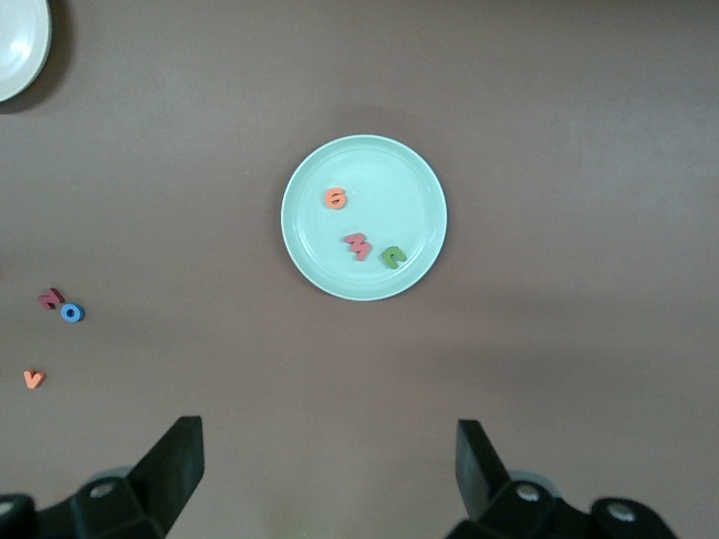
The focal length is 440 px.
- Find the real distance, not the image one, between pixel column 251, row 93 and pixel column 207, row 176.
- Around 11.4 centimetres, point to point.
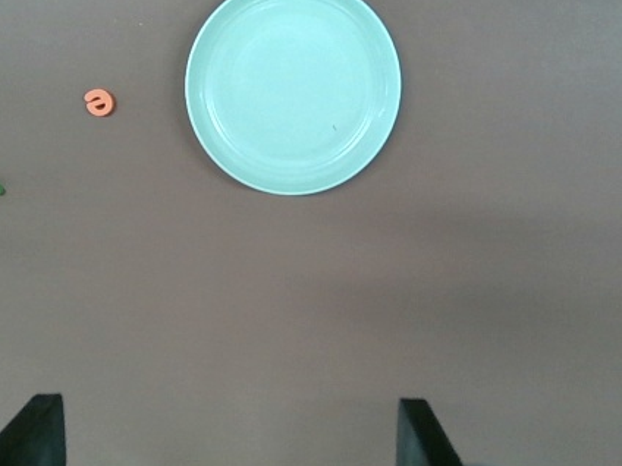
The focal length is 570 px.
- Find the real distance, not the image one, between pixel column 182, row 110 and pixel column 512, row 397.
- Around 47.8 centimetres, point to point.
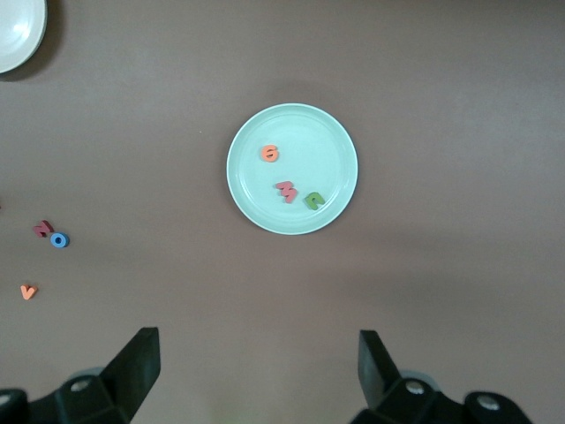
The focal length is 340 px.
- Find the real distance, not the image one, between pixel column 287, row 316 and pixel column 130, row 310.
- Around 27.5 centimetres, point to point.
